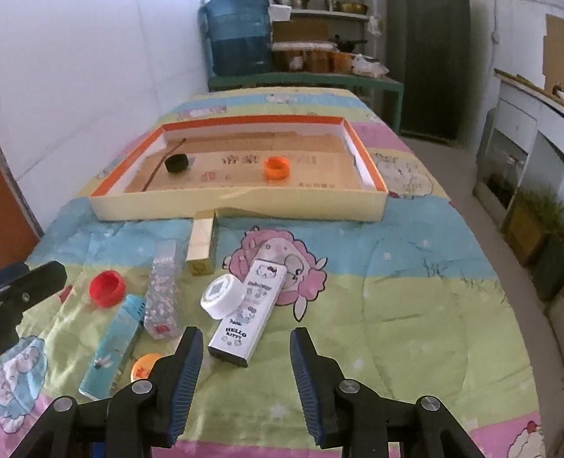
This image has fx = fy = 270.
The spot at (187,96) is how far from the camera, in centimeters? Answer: 76.8 cm
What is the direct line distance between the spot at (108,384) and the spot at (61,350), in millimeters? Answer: 61 mm
